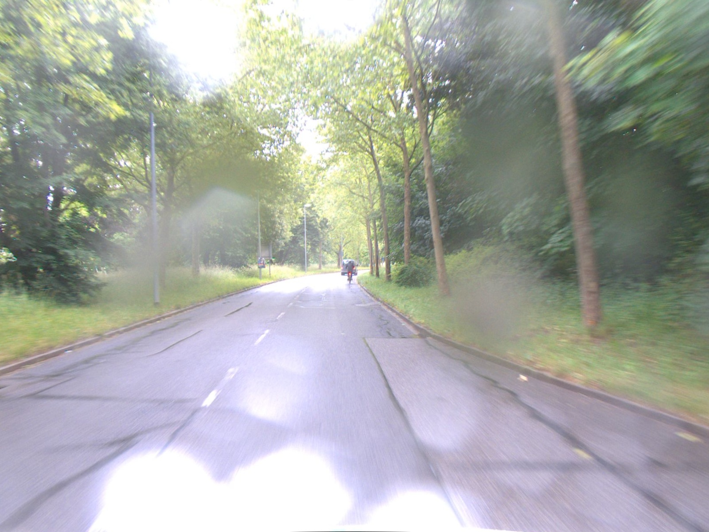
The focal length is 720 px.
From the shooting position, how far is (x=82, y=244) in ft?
77.6

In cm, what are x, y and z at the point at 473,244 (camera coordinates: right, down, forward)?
(630, -106, 3794)

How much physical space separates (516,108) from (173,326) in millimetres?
10328

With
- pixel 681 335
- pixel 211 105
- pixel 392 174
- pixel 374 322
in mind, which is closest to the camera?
pixel 681 335

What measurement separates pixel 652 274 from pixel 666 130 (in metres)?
4.09

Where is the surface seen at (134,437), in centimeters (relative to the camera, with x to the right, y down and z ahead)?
(-202, 150, 658)

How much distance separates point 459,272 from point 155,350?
17365 mm

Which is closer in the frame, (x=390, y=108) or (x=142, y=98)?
(x=142, y=98)

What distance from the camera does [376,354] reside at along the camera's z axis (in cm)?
1260

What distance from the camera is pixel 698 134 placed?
979 cm

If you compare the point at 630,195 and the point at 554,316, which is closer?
the point at 554,316

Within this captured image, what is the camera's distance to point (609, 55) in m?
6.10

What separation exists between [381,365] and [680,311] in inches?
186

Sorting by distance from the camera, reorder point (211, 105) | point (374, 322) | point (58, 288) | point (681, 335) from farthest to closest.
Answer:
point (211, 105), point (58, 288), point (374, 322), point (681, 335)

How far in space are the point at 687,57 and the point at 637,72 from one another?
40cm

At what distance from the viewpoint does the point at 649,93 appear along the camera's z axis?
6.13 meters

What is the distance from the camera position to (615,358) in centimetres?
901

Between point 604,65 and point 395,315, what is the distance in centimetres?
1614

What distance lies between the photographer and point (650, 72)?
6.39m

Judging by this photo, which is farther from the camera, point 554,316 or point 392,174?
point 392,174

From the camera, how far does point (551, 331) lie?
40.4 feet

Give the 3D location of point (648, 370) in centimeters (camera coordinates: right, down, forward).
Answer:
(329, 112, 807)

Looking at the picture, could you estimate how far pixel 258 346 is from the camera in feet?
45.4
